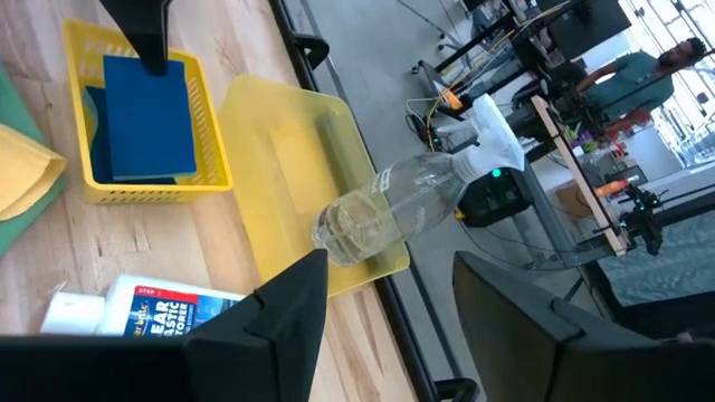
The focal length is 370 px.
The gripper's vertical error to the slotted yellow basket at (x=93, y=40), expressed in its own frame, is 3.0 inches up.
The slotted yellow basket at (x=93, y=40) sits 13.6 inches from the gripper's fingertips.
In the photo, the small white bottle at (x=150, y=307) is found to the left of the gripper.
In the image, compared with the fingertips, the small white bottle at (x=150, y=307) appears lower.
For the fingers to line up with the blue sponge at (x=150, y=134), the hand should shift 7.4 inches to the left.
